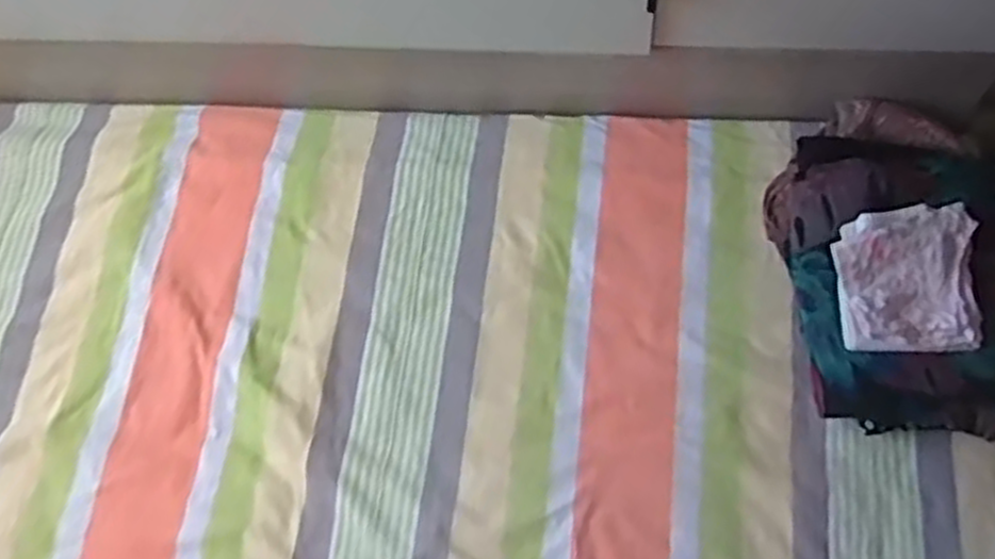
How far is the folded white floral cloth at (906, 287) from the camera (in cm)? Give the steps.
Edges: (837, 277), (972, 277)
Actual span ≈ 15.6 cm
Span in pixels = 972 - 837 = 135 px
Focal length ≈ 830 px
Depth = focal length · actual span / span in pixels = 830 · 15.6 / 135 = 95.9 cm
